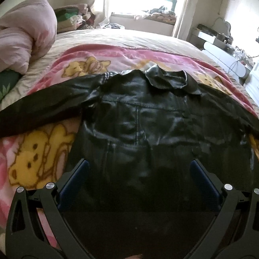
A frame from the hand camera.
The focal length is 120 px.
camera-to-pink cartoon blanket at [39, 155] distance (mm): 192
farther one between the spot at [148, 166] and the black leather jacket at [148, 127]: black leather jacket at [148, 127]
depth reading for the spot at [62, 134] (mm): 228
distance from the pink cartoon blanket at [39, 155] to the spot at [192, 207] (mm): 293
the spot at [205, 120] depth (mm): 291
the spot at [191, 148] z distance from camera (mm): 228
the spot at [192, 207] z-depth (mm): 150
